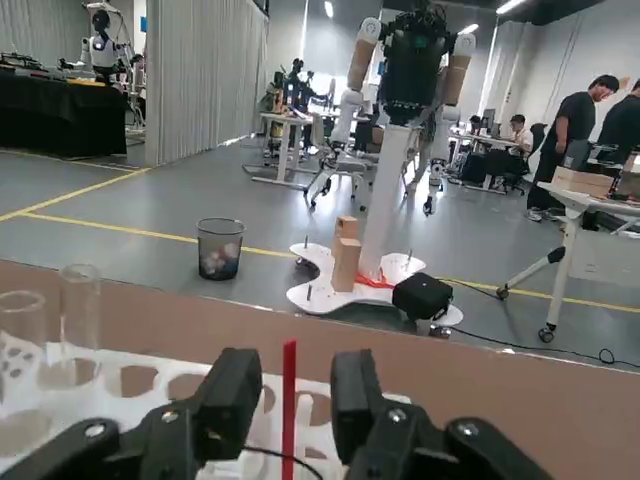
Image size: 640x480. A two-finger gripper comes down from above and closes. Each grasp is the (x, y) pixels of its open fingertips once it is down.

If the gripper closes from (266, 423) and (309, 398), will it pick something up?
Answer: Yes

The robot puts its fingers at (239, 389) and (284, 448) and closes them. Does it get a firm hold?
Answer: No

